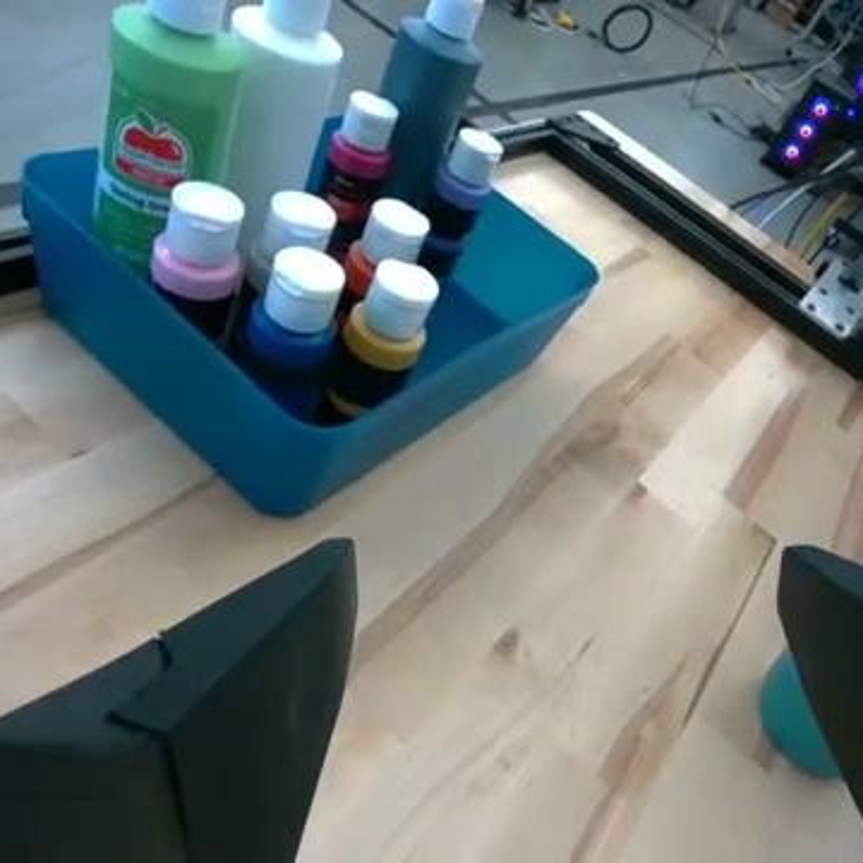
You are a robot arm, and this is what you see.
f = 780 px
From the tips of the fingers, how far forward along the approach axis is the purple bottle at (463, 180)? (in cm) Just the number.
37.4
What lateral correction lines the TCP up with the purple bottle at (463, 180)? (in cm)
left: 3.2
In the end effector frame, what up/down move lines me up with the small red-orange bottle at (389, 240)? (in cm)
up: 2.1
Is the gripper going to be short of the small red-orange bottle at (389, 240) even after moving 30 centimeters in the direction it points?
No
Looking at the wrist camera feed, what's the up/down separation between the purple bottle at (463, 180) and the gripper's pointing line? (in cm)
up: 4.3
